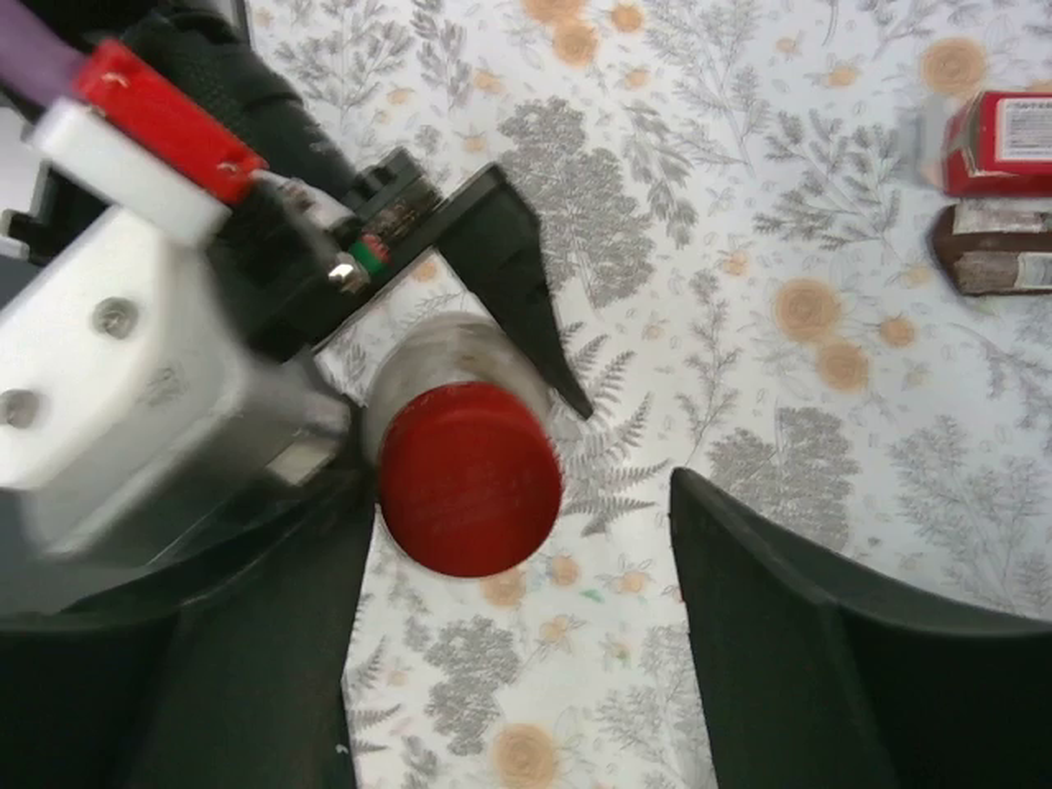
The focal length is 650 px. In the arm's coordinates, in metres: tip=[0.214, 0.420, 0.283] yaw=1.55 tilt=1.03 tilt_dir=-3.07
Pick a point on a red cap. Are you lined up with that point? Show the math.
Red cap: pixel (469, 467)
Going straight down, the gripper lands at: (520, 484)
Error right in the picture ~ -0.007 m
Error up in the picture ~ 0.003 m
Picture right, in the arm's axes = (cos(yaw), sin(yaw)) = (cos(1.55), sin(1.55)) = (0.021, 1.000)
Picture up, in the arm's axes = (-sin(yaw), cos(yaw)) = (-1.000, 0.021)
Move = error right * picture right + error up * picture up = -0.007 * (0.021, 1.000) + 0.003 * (-1.000, 0.021) = (-0.003, -0.007) m
Target = tip + move = (0.214, 0.420) + (-0.003, -0.007) = (0.211, 0.413) m
Length of the move = sqrt((-0.003)**2 + (-0.007)**2) = 0.008 m
Lined up (within 0.02 m)? 0.008 < 0.02, so yes
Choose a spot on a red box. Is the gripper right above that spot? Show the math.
Red box: pixel (998, 138)
Going straight down, the gripper lands at: (520, 484)
Error right in the picture ~ 0.236 m
Error up in the picture ~ 0.199 m
Picture right, in the arm's axes = (cos(yaw), sin(yaw)) = (cos(1.55), sin(1.55)) = (0.021, 1.000)
Picture up, in the arm's axes = (-sin(yaw), cos(yaw)) = (-1.000, 0.021)
Move = error right * picture right + error up * picture up = 0.236 * (0.021, 1.000) + 0.199 * (-1.000, 0.021) = (-0.194, 0.240) m
Target = tip + move = (0.214, 0.420) + (-0.194, 0.240) = (0.020, 0.660) m
Length of the move = sqrt((-0.194)**2 + 0.240**2) = 0.309 m
Lined up (within 0.02 m)? 0.309 >= 0.02, so no
